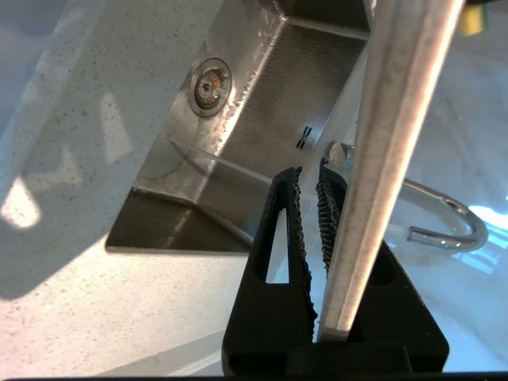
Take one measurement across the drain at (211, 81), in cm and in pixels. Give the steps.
True size ≈ 11.4 cm
Edges: (200, 116), (219, 59)
Size in the image = √((219 − 200)² + (116 − 59)²) = 60 px
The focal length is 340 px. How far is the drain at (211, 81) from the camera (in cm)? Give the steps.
Depth = focal length × true size / size in the image = 340 × 11.4 / 60 = 64.6 cm
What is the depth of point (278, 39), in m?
0.757
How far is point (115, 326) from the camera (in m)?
0.380
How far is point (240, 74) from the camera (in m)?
0.719
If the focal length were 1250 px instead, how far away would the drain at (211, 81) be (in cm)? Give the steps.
Depth = focal length × true size / size in the image = 1250 × 11.4 / 60 = 237.5 cm
